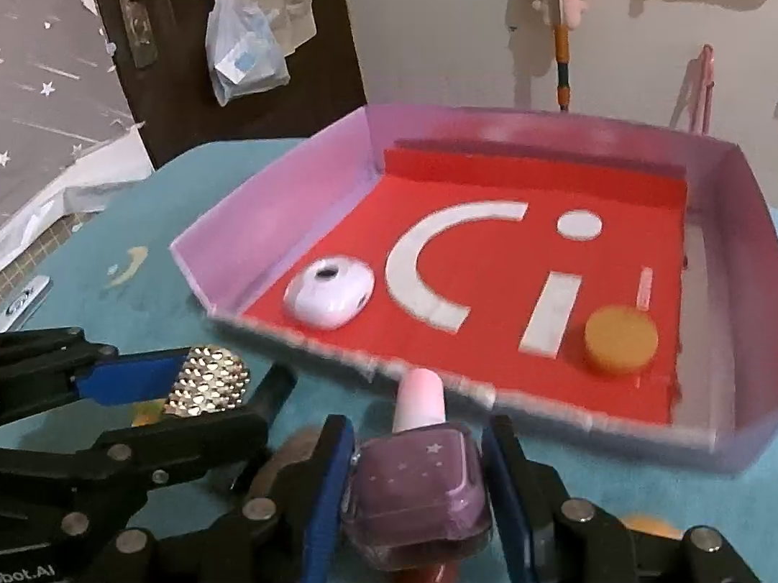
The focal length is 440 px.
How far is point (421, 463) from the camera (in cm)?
10.4
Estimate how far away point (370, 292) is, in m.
0.259
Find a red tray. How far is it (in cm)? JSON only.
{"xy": [768, 320], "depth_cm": 15.4}
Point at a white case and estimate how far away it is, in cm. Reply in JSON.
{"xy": [329, 295], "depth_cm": 24.0}
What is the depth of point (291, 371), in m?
0.226
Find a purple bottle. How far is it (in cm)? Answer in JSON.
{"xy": [419, 482], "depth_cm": 10.0}
